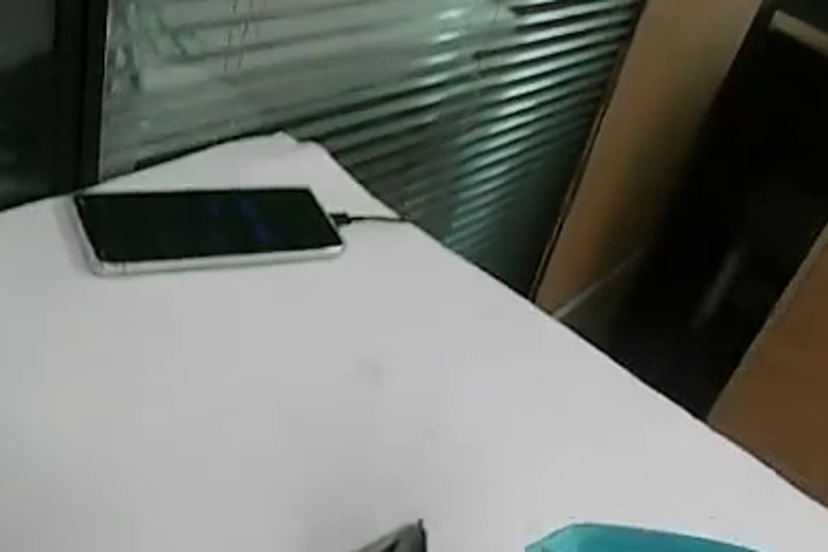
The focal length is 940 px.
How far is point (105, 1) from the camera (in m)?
0.596
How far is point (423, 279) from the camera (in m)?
0.685
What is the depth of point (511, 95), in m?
1.103
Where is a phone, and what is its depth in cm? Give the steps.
Position in the image: (205, 226)
Endpoints: (85, 229), (332, 220)
Size in pixels = √((332 − 85)² + (229 − 220)²) = 247 px
True size ≈ 16.8 cm
Distance = focal length × true size ÷ size in pixels = 940 × 16.8 ÷ 247 = 63.9 cm
